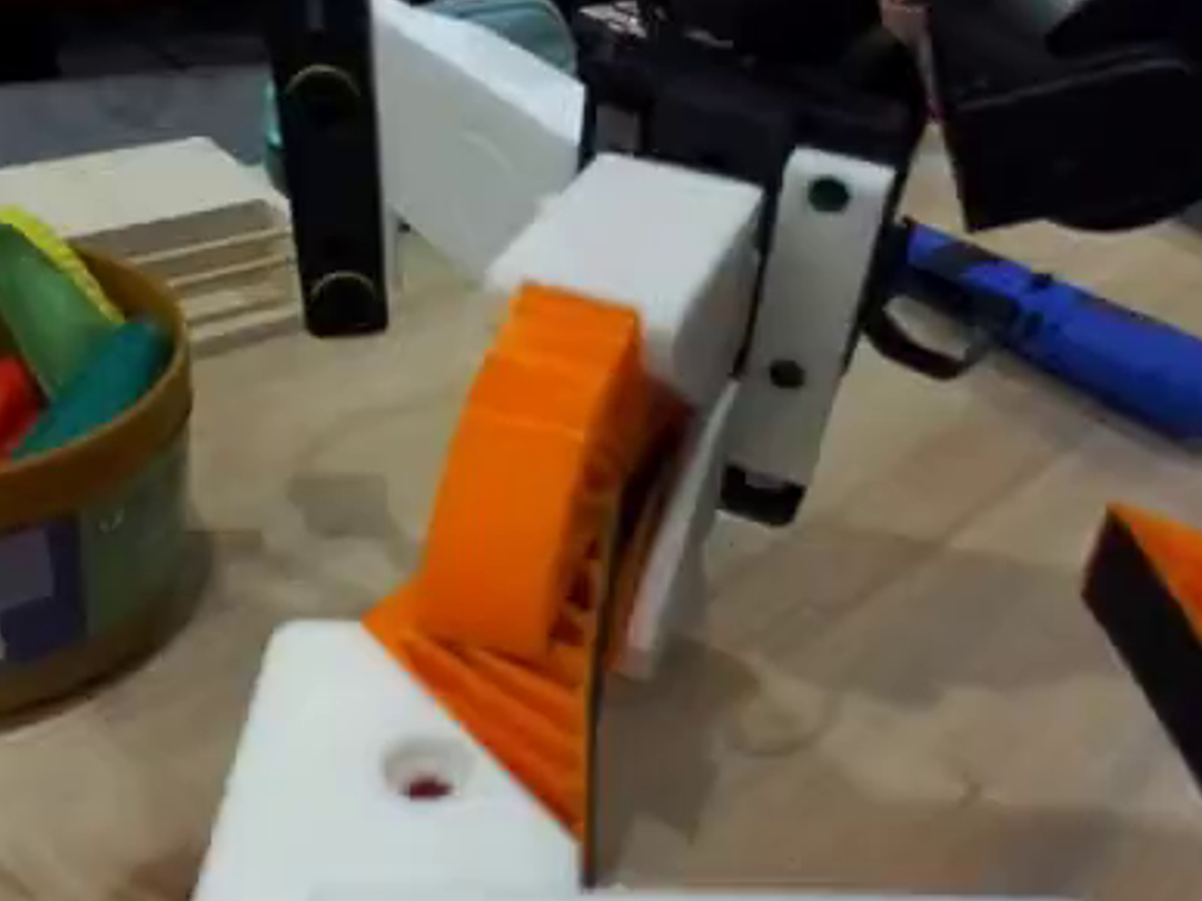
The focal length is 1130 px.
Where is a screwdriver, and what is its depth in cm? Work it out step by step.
Pixel: (1153, 371)
Edges: (1075, 385), (1115, 305)
Size in the image = √((1115 - 1075)² + (385 - 305)²) = 89 px
Actual size ≈ 4.3 cm
Distance = focal length · actual size / size in the image = 1130 · 4.3 / 89 = 54.6 cm
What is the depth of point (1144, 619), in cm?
15.2
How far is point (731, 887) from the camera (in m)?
0.326
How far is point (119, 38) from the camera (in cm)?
148.6
